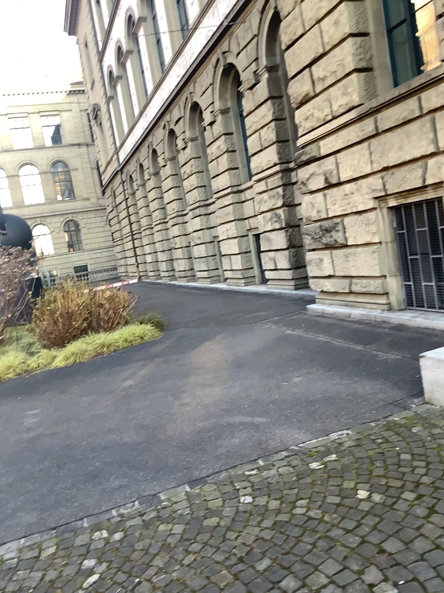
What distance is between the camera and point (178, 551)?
2682 millimetres

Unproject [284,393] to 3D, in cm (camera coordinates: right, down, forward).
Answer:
(64, 105, 495)

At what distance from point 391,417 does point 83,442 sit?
2743mm

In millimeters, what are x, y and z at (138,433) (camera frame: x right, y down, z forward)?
(-763, 1328, 4547)

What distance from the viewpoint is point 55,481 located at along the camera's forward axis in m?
3.86

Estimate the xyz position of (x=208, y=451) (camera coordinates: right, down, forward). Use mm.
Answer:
(-102, 1293, 3920)

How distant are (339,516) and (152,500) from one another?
1269mm

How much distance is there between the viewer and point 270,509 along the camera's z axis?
2914mm

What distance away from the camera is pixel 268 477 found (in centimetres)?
332

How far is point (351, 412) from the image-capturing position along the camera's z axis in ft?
13.7

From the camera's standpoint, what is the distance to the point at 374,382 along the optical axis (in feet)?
15.3

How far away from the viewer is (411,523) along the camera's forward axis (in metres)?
2.55

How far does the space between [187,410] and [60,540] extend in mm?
2080

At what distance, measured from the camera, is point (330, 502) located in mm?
2871

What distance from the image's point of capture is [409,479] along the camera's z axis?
297 centimetres
